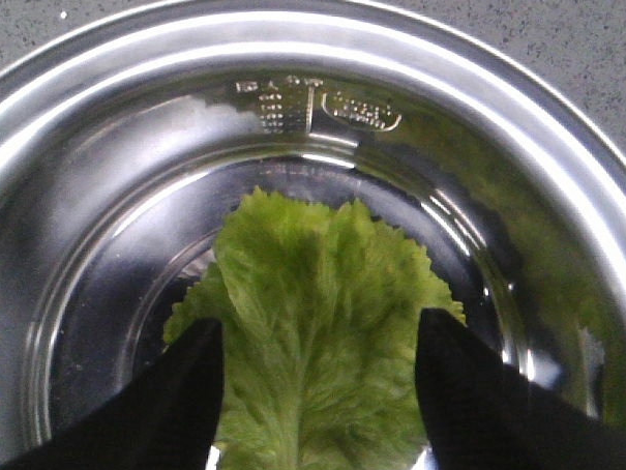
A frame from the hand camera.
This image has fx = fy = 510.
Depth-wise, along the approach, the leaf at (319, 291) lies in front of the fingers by 0.033 metres.
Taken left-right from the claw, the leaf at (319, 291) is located 0.001 metres to the right.
